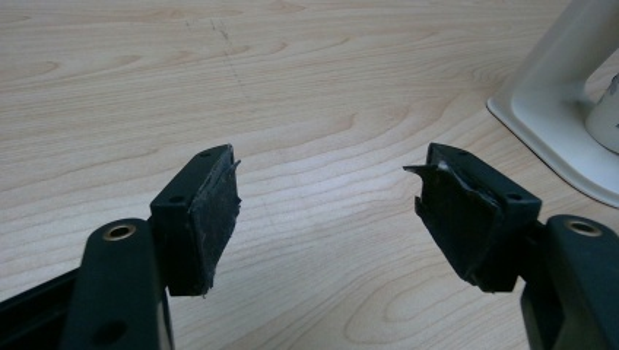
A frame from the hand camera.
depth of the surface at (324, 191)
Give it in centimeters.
Roughly 18.9 centimeters.
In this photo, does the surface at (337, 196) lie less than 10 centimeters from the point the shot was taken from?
No.
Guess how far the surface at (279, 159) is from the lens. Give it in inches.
Roughly 7.8 inches.
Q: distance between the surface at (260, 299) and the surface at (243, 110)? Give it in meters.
Roughly 0.128 meters.
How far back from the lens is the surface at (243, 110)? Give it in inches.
Roughly 8.6 inches.
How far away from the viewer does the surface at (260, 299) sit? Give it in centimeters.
Roughly 14.6 centimeters.
